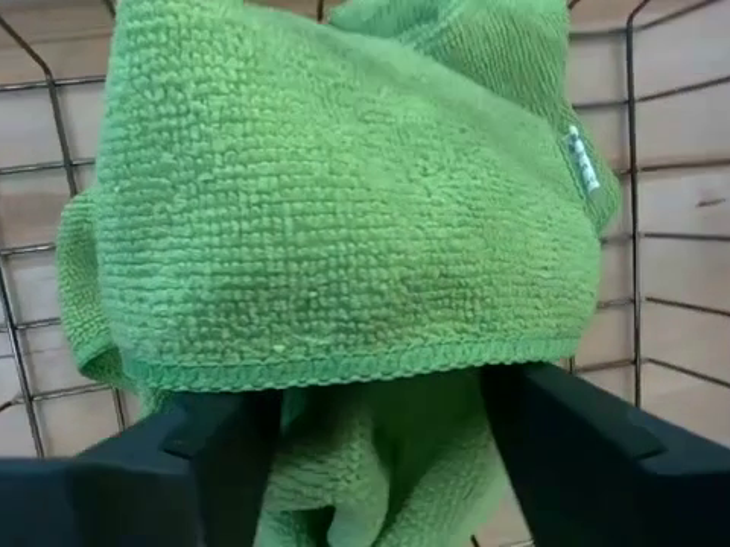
1. Camera-to-spot at pixel [318, 362] range? Measure in inches. Just the number.
2.9
2. I need to know: is the spot at pixel [466, 132] over 7.3 inches from the camera? (Y/N)
N
3. Give the depth of the spot at pixel [210, 25] relative to the camera. Measure in inches. Just the number.
2.9
4. distance from camera to the spot at pixel [539, 488]? Measure in inches. Just the number.
3.3
5. Estimate the extra distance from the camera to the spot at pixel [546, 75] compared with the spot at pixel [452, 287]. Measure in inches. Just the number.
1.9
6. Could you estimate how far the spot at pixel [676, 108] is from the camera? Measure in inches. Just the number.
7.6
